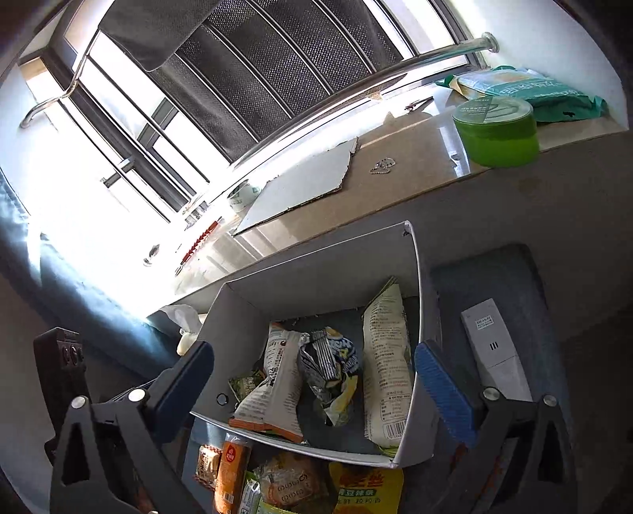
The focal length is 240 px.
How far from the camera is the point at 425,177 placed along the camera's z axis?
0.24 metres

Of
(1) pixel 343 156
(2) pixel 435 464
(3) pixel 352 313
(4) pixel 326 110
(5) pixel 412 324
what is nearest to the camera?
(2) pixel 435 464

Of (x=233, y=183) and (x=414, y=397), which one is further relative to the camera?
(x=233, y=183)

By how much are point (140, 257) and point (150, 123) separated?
0.47m

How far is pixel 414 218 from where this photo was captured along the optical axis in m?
0.25

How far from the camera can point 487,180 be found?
0.20 metres

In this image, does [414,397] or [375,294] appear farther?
[375,294]

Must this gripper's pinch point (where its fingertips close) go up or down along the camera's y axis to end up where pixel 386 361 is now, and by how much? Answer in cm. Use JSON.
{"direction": "down", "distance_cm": 4.7}

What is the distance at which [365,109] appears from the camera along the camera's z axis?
535mm

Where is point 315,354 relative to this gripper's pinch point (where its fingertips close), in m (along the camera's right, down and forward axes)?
(0.003, 0.048, 0.114)

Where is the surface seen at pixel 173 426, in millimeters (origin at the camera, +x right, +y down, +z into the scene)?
(-50, 55, 64)

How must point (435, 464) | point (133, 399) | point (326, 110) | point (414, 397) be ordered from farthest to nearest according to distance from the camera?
1. point (326, 110)
2. point (435, 464)
3. point (414, 397)
4. point (133, 399)

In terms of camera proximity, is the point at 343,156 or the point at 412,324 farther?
the point at 343,156

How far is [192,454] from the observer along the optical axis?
320 millimetres

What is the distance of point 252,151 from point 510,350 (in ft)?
2.45

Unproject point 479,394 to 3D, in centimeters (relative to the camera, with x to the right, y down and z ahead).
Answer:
(5.7, 4.2, 6.1)

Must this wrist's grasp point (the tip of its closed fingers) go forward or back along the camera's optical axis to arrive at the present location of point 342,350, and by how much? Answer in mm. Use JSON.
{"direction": "forward", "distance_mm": 112}

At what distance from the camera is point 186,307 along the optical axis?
0.38 meters

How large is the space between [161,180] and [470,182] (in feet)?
3.45

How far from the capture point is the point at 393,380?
0.20 m

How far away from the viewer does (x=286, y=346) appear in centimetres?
28.1

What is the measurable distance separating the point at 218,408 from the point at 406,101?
0.74m

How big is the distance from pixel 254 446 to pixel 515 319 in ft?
1.22

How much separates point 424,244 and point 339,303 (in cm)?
14.0

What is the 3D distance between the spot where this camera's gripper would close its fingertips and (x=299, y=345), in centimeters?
15.0

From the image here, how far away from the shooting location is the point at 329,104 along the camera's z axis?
1.703ft

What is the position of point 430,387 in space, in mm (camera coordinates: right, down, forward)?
(50, 49, 86)
